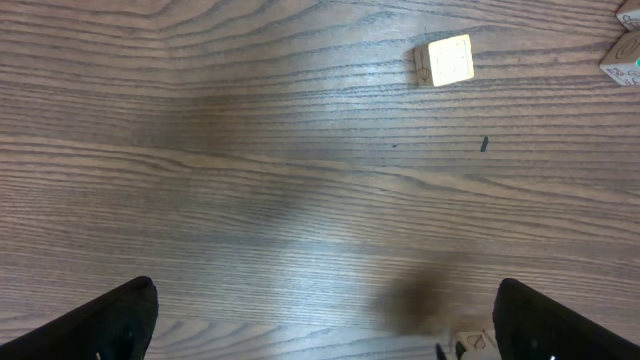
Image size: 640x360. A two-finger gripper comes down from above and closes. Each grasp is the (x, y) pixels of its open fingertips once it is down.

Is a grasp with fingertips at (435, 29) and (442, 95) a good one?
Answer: Yes

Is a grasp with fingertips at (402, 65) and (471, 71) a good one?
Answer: Yes

